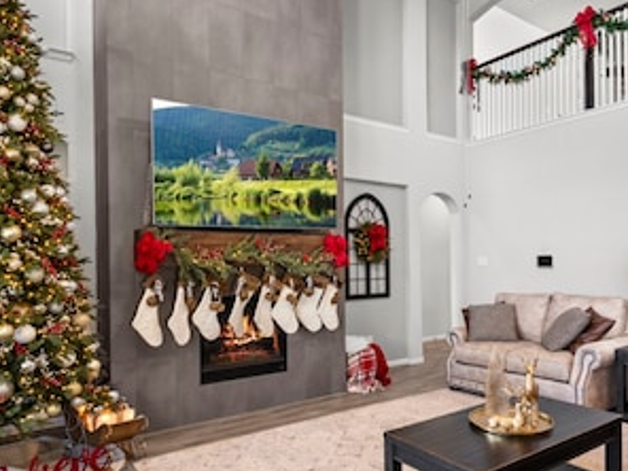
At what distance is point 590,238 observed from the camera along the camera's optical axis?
17.7 feet

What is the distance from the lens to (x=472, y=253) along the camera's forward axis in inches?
267

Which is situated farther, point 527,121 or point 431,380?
point 527,121

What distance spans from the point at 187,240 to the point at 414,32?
4.11 meters

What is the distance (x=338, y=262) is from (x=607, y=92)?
11.2 feet

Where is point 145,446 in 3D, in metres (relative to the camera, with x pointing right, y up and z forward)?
(-1.10, -1.43, 3.64)

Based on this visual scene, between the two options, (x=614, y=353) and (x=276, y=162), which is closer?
(x=614, y=353)

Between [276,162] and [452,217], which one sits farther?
[452,217]

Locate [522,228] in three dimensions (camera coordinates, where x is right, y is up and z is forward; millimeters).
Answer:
(2516, 73, 6131)

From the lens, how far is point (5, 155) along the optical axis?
2930 mm

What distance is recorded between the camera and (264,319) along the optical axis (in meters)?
4.45

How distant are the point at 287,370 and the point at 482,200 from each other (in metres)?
3.51

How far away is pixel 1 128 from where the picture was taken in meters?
2.91

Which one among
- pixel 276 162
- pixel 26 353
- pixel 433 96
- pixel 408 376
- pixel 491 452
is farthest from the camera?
pixel 433 96

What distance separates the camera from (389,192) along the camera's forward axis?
6.45m

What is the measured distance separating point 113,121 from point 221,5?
1364mm

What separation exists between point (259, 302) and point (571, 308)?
2655 mm

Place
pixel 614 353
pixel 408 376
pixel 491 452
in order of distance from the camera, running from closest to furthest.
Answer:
pixel 491 452 < pixel 614 353 < pixel 408 376

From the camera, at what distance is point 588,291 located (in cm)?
536

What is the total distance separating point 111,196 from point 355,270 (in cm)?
306

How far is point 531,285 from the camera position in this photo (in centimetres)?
598

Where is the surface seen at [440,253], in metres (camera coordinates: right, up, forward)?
(1.97, -0.30, 7.98)

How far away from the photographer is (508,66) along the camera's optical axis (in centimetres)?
680
